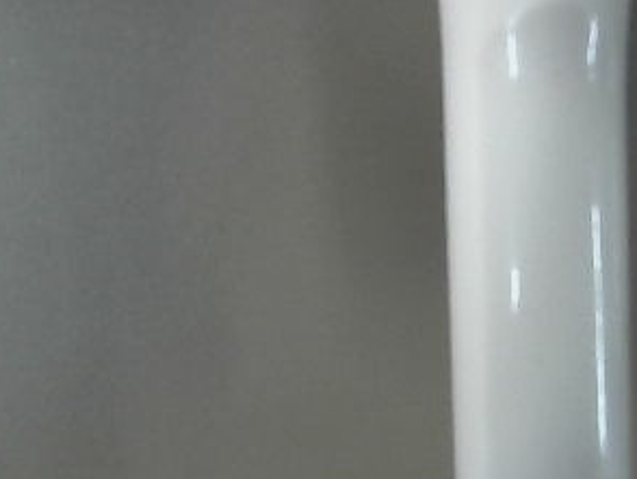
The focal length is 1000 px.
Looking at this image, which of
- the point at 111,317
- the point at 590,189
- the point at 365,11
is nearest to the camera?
the point at 590,189

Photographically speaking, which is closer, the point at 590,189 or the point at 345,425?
the point at 590,189

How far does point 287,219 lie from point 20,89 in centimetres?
5.0

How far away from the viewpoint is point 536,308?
131 mm

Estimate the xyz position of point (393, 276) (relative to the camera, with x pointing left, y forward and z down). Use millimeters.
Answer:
(-15, 196, 7)

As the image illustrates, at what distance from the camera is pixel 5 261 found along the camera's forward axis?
0.189m

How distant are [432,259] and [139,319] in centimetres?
5.6

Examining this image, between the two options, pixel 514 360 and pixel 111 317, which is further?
pixel 111 317

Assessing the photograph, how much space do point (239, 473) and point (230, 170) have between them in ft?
0.217

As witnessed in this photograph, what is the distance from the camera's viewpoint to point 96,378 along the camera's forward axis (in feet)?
0.657

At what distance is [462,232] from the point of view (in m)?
0.136

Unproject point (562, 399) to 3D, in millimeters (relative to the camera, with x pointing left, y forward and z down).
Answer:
(-33, 133, 22)

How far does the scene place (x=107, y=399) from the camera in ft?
0.665

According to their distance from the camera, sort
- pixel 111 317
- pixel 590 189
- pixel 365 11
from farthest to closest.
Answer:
1. pixel 111 317
2. pixel 365 11
3. pixel 590 189

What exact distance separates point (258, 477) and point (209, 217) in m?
0.059

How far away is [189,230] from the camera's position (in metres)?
0.189

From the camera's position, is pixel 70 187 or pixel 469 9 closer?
pixel 469 9

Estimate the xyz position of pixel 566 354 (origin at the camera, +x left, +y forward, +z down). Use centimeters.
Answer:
(-3.3, 13.2, 1.5)

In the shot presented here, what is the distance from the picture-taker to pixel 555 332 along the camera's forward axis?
131 millimetres

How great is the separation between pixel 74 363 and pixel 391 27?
3.41 inches

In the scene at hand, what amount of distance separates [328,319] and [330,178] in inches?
1.16

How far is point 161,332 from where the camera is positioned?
0.197 meters

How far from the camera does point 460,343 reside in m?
0.140
